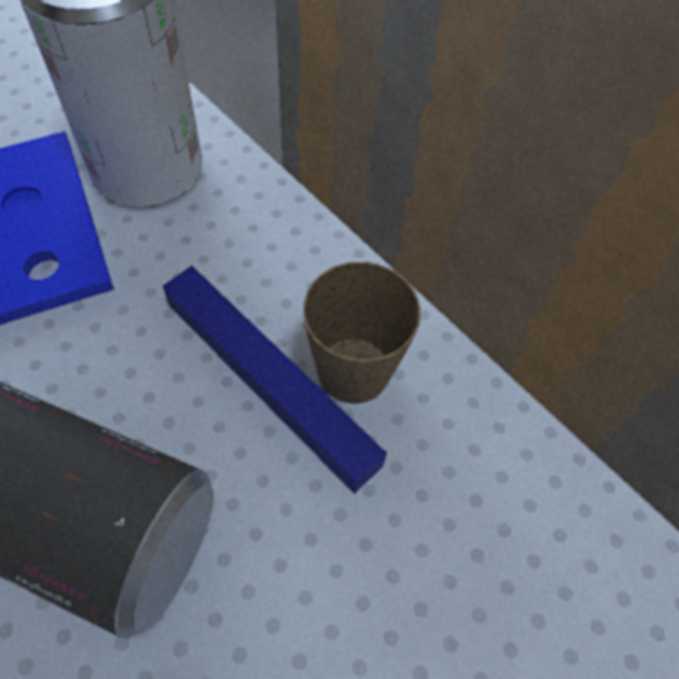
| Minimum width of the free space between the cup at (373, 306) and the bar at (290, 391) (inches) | 0.2 in |
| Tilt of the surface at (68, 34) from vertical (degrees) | 0 deg |
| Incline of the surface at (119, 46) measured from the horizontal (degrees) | 90 deg |
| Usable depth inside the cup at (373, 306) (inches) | 2.2 in |
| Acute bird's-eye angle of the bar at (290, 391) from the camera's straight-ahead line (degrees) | 49 deg |
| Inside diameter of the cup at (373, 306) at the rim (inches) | 1.9 in |
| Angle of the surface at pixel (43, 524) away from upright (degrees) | 67 deg |
